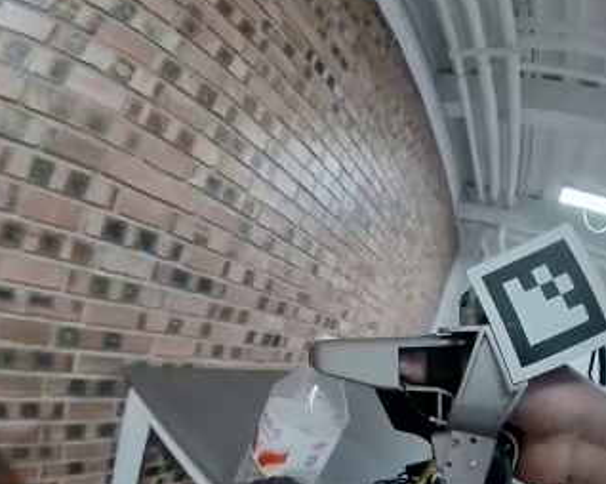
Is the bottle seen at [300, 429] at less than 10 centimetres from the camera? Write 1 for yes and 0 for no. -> 0
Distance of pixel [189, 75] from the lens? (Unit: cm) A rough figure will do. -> I'd estimate 61 centimetres.
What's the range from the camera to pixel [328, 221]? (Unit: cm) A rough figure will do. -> I'd estimate 110 centimetres.
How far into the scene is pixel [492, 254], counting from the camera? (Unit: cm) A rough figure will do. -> I'd estimate 280 centimetres.
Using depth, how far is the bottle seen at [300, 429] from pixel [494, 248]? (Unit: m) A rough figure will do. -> roughly 3.23 metres
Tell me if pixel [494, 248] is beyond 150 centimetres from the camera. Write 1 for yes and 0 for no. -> 1
